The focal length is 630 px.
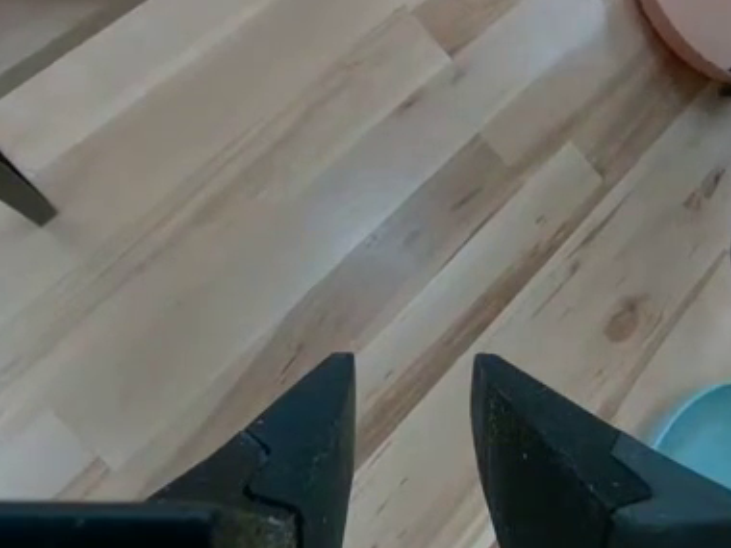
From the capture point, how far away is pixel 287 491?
6.0cm

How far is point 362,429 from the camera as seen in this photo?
1.116 ft

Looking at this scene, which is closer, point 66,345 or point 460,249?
point 66,345

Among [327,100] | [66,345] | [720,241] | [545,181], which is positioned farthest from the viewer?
[720,241]

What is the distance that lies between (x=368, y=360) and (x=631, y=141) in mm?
239

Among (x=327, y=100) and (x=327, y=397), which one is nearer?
(x=327, y=397)

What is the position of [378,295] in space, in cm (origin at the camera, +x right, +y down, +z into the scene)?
(0.7, 1.2, 35.3)

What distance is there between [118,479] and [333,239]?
0.164 meters

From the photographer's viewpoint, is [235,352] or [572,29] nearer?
[235,352]

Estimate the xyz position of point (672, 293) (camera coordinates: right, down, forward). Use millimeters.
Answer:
(206, 13, 416)

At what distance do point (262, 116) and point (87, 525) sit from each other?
331 mm

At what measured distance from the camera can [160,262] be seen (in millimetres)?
319

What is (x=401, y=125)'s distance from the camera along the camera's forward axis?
371mm

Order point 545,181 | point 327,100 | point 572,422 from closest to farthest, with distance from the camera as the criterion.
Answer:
point 572,422
point 327,100
point 545,181

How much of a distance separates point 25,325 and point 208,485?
0.277 meters

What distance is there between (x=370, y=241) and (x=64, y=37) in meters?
0.204

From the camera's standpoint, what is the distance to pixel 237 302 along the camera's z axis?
0.329 m

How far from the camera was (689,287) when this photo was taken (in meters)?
0.421

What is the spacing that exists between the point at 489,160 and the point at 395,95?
71 mm

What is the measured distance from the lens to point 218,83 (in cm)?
34.1

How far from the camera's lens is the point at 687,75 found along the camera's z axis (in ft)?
1.464

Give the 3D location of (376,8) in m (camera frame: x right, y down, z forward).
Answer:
(0.006, -0.161, 0.376)

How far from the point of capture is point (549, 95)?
1.335 ft
